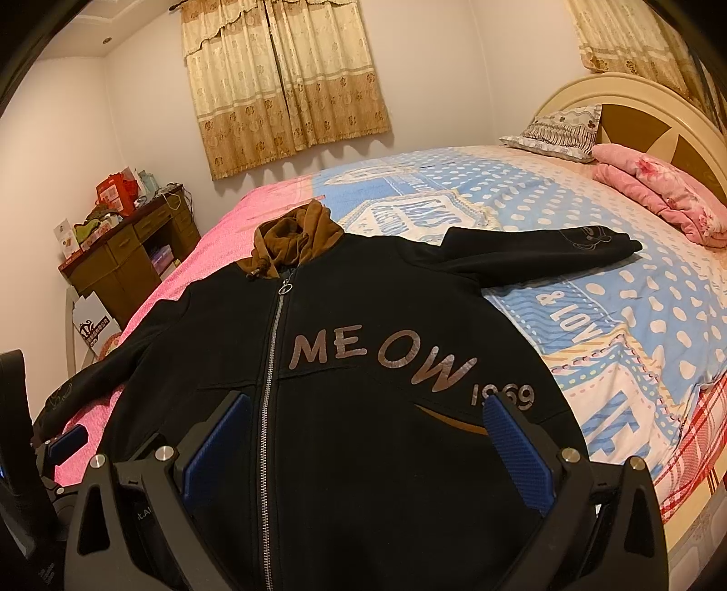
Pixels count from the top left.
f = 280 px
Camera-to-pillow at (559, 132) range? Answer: 39 inches.
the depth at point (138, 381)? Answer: 11 inches.
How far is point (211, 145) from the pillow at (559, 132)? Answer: 93 inches.
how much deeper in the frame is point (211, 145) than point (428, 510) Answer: 59 inches.
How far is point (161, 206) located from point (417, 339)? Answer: 85 inches.
